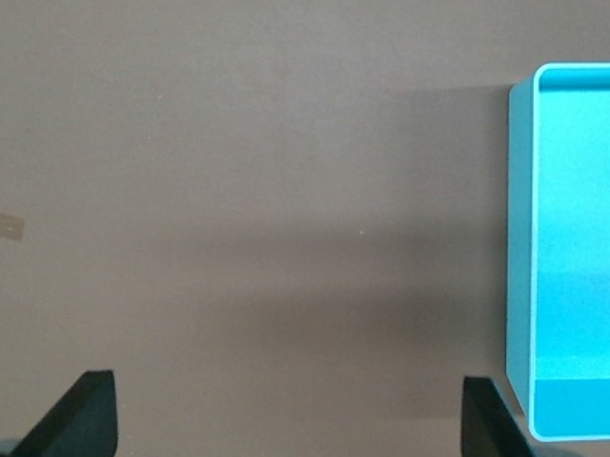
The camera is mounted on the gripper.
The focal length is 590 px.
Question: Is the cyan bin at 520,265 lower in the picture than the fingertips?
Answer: no

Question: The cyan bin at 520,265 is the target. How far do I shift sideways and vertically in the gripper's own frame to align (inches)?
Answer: right: 7.1 inches and down: 2.4 inches

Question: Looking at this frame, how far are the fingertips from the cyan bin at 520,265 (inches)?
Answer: 15.9 inches

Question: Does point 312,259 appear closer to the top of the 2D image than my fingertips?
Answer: yes

